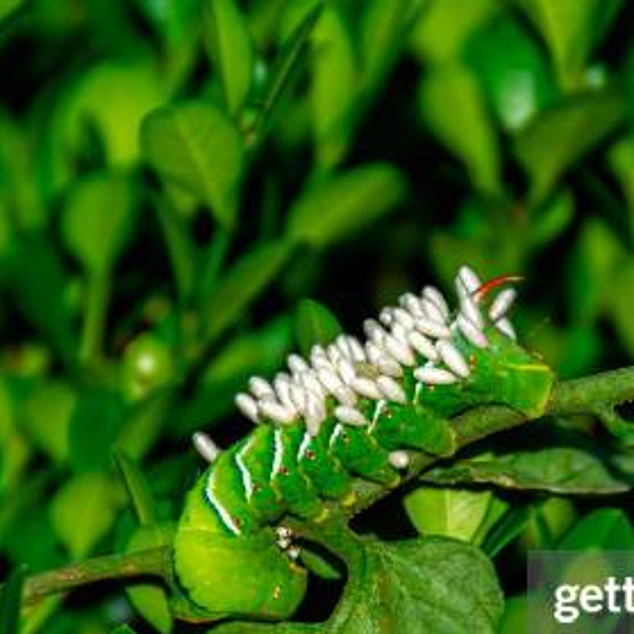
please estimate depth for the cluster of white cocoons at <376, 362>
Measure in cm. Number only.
38.1
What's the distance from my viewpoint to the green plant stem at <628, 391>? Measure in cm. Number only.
36.2
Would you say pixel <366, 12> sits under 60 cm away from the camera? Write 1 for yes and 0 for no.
1
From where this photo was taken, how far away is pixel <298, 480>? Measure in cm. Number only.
37.5
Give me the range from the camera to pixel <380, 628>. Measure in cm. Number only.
36.2
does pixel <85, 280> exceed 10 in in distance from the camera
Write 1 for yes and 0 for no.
1
